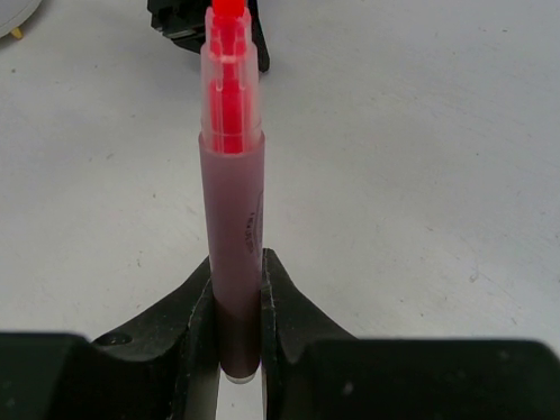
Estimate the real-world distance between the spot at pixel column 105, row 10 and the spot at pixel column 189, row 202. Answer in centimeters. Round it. 30 cm
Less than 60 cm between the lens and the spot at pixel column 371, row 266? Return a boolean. true
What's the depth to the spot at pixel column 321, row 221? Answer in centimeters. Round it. 31 cm
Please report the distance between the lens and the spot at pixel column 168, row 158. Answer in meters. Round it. 0.36 m
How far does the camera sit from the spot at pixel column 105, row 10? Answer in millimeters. 488 mm
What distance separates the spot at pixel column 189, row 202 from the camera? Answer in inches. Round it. 13 in
